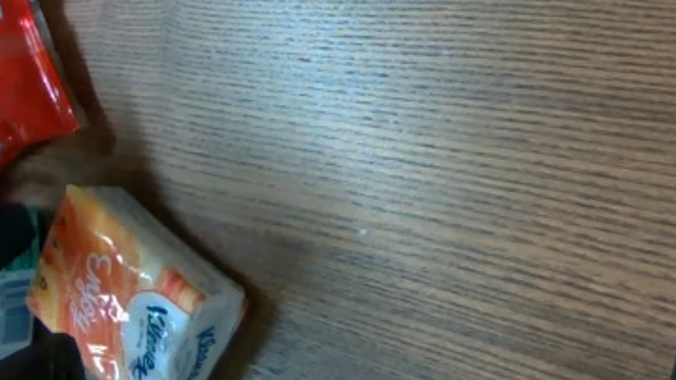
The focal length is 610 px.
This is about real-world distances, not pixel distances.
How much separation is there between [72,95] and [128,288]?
0.092 m

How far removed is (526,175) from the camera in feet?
0.547

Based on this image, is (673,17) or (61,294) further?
(61,294)

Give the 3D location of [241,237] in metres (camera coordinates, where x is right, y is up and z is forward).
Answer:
(-0.033, -0.016, 0.216)

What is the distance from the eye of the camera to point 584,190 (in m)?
0.159

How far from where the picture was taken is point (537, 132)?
0.165 metres

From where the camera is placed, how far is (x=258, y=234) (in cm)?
21.2

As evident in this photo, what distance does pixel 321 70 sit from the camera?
0.200 m

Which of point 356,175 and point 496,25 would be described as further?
point 356,175

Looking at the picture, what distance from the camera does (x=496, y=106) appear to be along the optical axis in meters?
0.171

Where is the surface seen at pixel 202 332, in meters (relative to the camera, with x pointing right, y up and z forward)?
(-0.042, -0.044, 0.197)

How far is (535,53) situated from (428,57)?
3.2 centimetres

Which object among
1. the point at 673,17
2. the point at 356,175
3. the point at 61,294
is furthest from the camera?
the point at 61,294

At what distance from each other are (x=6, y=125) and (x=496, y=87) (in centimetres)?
18.6

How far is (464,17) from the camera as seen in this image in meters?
0.175

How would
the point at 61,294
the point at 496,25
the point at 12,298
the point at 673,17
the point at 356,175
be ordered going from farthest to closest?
1. the point at 12,298
2. the point at 61,294
3. the point at 356,175
4. the point at 496,25
5. the point at 673,17

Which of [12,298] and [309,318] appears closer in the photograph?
[309,318]

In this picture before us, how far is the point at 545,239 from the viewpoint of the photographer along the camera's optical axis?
165 millimetres

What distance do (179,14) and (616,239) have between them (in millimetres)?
172

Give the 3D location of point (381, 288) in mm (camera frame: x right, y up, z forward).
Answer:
(14, -30, 189)

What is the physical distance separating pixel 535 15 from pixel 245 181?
110 mm

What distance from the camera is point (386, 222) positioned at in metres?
0.188

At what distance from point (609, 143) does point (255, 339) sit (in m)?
0.130
